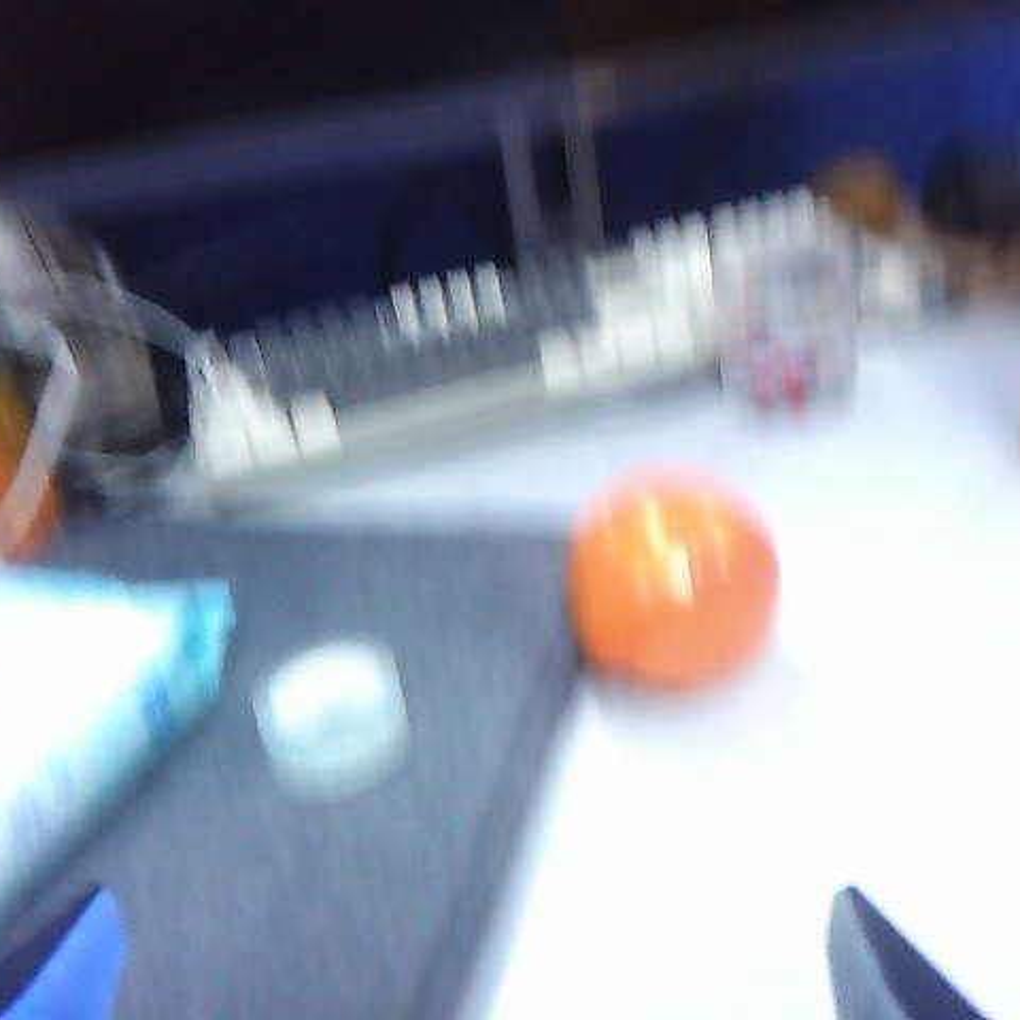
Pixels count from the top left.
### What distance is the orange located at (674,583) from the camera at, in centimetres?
That's 30.7 centimetres.

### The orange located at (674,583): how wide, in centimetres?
Looks like 6.9 centimetres.

